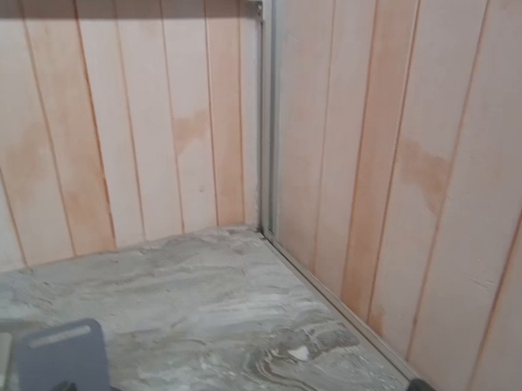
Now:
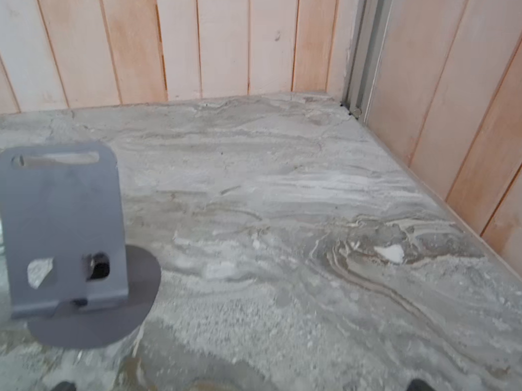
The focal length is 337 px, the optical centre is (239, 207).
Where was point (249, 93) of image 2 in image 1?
[184, 231]
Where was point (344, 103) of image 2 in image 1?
[259, 229]
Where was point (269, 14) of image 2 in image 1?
[193, 175]
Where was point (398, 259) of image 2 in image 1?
[304, 357]
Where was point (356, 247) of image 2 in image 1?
[276, 353]
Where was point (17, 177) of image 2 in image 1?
[33, 356]
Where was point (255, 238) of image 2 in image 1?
[202, 361]
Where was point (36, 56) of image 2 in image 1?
out of view
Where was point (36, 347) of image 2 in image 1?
out of view
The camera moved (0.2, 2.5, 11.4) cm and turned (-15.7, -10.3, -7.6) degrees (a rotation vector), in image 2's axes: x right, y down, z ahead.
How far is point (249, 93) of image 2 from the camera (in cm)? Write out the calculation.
In image 1: (184, 231)
Lens distortion: small, but non-square pixels can throw off triangulation
Depth by eye ≈ 50.3 cm
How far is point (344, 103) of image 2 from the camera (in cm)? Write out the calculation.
In image 1: (259, 229)
Lens distortion: small, but non-square pixels can throw off triangulation
Depth by eye ≈ 52.0 cm
